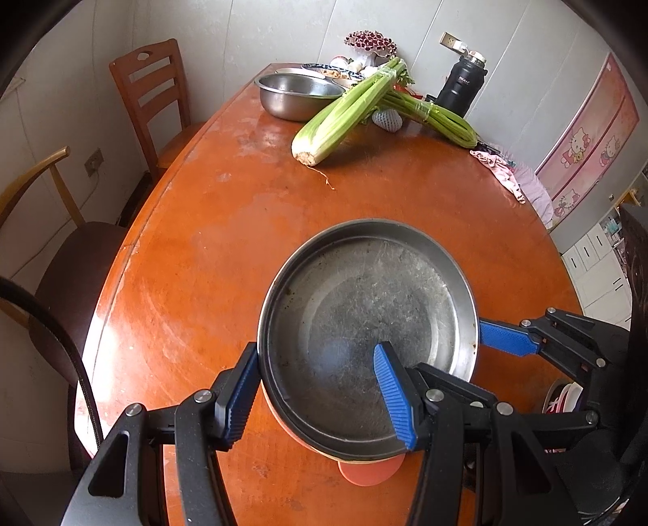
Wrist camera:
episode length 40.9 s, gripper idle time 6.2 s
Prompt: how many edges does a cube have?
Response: A cube has 12 edges.

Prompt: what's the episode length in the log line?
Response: The episode length is 40.9 s.

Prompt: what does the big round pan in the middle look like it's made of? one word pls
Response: Metal

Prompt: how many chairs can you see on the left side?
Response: There are two chairs on the left side.

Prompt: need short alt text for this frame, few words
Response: Gripper over a round pan on a table

Prompt: Distance of the round steel plate at pixel column 373, row 320 relative to the pink cloth at pixel column 498, row 170?
Response: About 64.3 cm.

